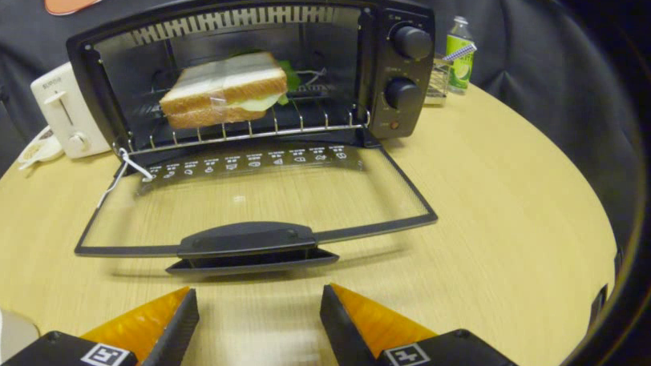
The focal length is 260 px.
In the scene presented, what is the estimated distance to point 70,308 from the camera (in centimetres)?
10.0

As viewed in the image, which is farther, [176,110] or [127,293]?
[176,110]

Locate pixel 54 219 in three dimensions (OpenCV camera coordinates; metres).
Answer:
(-0.286, 0.040, 0.165)

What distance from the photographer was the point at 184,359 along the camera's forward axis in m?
0.100

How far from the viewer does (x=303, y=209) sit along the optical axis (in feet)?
0.684

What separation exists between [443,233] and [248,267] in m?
0.154

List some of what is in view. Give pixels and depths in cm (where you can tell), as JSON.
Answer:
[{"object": "green-labelled bottle", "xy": [460, 56]}, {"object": "black toaster oven", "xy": [402, 69], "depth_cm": 21.3}, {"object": "white toaster", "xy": [68, 112], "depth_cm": 18.1}]

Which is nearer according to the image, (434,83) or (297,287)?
(297,287)

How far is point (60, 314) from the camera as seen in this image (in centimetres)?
9.2

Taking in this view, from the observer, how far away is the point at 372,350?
0.257 feet

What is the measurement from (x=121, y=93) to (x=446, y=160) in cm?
35.1

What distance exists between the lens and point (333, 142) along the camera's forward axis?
26.9 cm

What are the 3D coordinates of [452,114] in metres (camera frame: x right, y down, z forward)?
(0.220, -0.131, 0.391)

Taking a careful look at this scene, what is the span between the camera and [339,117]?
266 mm

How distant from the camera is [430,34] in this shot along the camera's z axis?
0.189 metres

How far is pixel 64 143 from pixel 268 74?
28.5 cm

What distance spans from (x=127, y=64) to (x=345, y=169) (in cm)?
25.3

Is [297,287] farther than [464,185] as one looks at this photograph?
No
